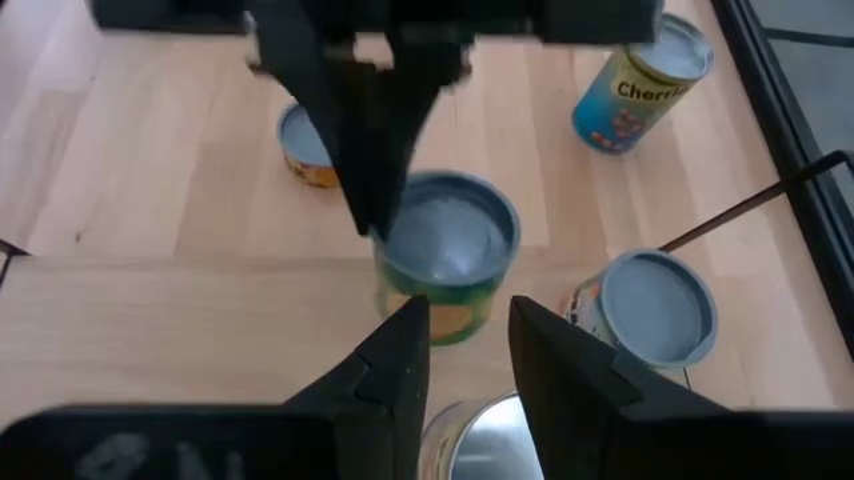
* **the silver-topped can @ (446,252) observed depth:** 18.5 cm
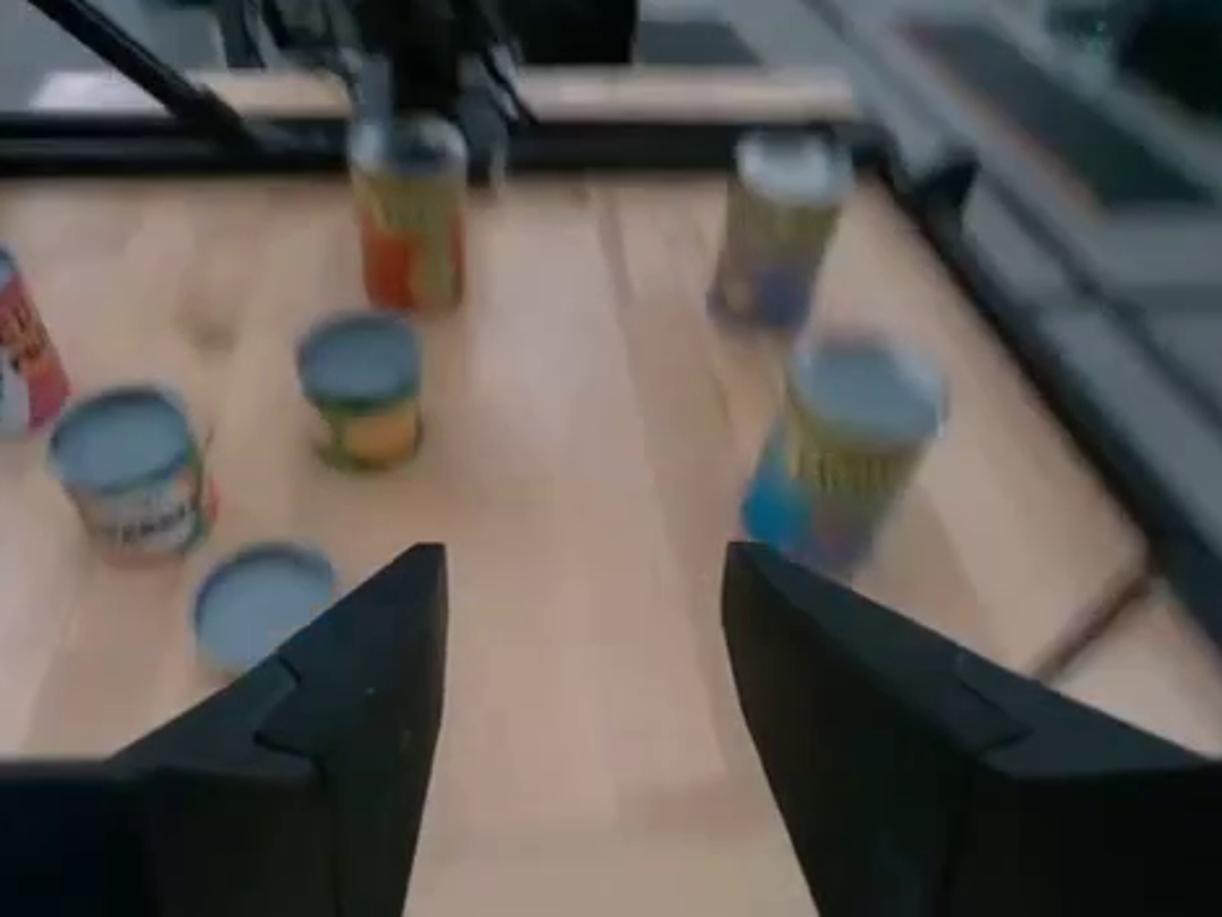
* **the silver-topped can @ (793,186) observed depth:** 47.4 cm
